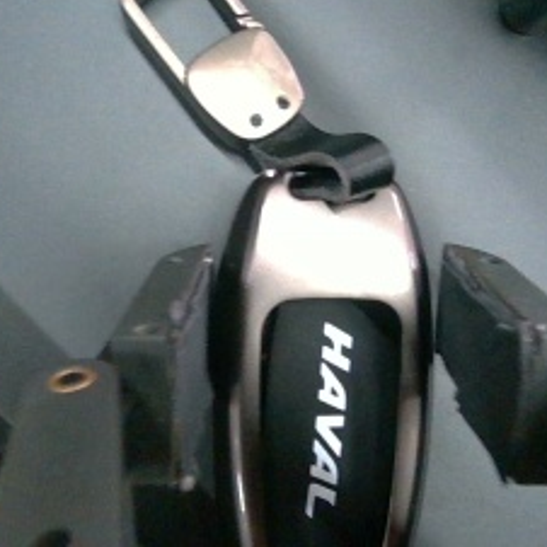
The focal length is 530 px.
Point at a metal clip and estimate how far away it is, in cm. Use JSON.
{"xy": [238, 81], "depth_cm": 11.0}
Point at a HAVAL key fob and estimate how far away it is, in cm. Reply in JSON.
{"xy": [320, 349], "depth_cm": 8.3}
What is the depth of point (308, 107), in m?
0.12
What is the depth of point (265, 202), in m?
0.09
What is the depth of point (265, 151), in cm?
10.7
